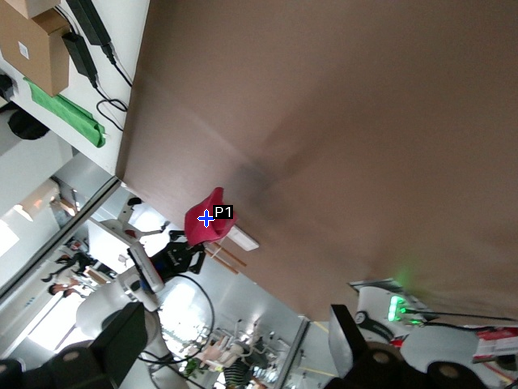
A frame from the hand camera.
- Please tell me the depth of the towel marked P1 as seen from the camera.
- The towel marked P1 sits 0.724 m from the camera.
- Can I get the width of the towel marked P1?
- The towel marked P1 is approximately 0.120 m in width.
